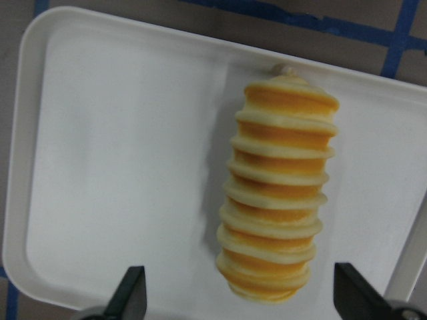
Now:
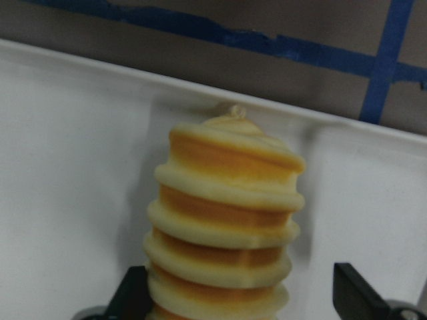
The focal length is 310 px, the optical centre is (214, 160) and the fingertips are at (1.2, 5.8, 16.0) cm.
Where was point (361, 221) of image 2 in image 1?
[378, 150]
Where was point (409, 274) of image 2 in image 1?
[412, 191]
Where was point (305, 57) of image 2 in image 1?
[343, 32]
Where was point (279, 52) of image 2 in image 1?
[324, 28]
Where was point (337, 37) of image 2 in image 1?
[366, 17]
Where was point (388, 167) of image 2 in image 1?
[400, 110]
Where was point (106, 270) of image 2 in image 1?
[192, 192]
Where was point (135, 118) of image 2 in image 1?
[216, 77]
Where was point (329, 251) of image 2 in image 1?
[354, 173]
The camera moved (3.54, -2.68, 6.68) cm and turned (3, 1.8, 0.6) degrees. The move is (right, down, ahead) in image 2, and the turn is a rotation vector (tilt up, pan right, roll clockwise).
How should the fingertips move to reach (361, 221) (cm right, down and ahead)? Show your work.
Same point in image 1: (378, 150)
Lens distortion: small
Without the rotation = (378, 150) rotated by (-3, -1.8, -0.6) degrees = (366, 165)
Shift in y = 165 - 221 = -56 px
Pixels from centre = 165 - 160 = 5 px
Depth = (focal length * move down - pixels from centre * move ahead) / shift = (310 * (-2.68) - 5 * 6.68) / (-56) = (-830.8 - 33.4) / (-56) = -864.2 / (-56) = 15.4 cm
Right of the camera = (x - centre x) * depth / focal length = (361 - 214) * 15.4 / 310 = 7.3 cm
Down from the camera = (y - centre y) * depth / focal length = (221 - 160) * 15.4 / 310 = 3.0 cm
From the fingertips = (right, down, depth) - fingertips = (7.3, 3.0, 15.4) - (1.2, 5.8, 16.0) = (6.1, -2.8, -0.6) cm
Between the fingers? no
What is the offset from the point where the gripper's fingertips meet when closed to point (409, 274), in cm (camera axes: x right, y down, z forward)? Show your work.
Same point in image 1: (412, 191)
Lens distortion: small
Without the rotation = (412, 191) rotated by (-3, -1.8, -0.6) degrees = (400, 205)
Shift in y = 205 - 274 = -69 px
Pixels from centre = 205 - 160 = 45 px
Depth = (focal length * move down - pixels from centre * move ahead) / shift = (310 * (-2.68) - 45 * 6.68) / (-69) = (-830.8 - 300.6) / (-69) = -1131.4 / (-69) = 16.4 cm
Right of the camera = (x - centre x) * depth / focal length = (409 - 214) * 16.4 / 310 = 10.3 cm
Down from the camera = (y - centre y) * depth / focal length = (274 - 160) * 16.4 / 310 = 6.0 cm
From the fingertips = (right, down, depth) - fingertips = (10.3, 6.0, 16.4) - (1.2, 5.8, 16.0) = (9.1, 0.2, 0.4) cm
Between the fingers? no
